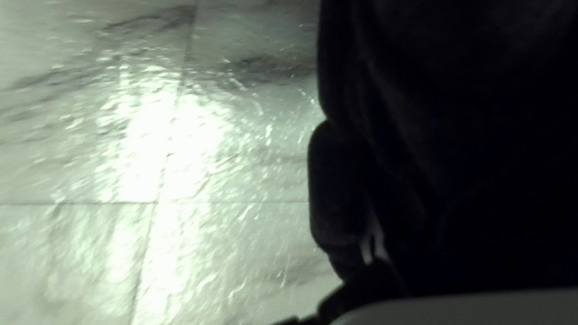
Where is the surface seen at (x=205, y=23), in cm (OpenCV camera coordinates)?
(-3.6, -6.0, 23.2)

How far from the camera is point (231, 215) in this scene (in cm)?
28.8

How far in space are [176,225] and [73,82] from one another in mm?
93

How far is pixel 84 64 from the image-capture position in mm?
209

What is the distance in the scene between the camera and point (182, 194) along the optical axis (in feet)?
0.87

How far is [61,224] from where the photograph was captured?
0.23 metres

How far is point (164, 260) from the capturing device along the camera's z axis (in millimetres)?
276

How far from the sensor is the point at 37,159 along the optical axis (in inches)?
8.46

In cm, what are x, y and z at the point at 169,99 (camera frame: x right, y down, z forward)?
(-5.4, -2.8, 23.7)

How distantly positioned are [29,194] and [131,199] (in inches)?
1.82

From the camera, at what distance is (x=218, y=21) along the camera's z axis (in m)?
0.23

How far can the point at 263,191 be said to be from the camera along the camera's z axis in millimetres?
293

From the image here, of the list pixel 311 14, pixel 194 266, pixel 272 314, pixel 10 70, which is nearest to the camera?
pixel 10 70

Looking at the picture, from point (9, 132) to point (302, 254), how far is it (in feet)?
0.62

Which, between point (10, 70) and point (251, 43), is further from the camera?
point (251, 43)

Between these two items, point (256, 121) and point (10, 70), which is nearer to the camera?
point (10, 70)

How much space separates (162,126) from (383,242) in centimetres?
14.8

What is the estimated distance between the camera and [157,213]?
0.26 meters

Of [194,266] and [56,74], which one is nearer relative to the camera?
[56,74]

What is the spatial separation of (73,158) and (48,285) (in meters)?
0.07

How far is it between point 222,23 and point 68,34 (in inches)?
2.62

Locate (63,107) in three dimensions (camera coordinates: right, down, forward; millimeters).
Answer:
(-91, -23, 212)

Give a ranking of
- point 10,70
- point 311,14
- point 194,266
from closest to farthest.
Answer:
point 10,70 < point 311,14 < point 194,266
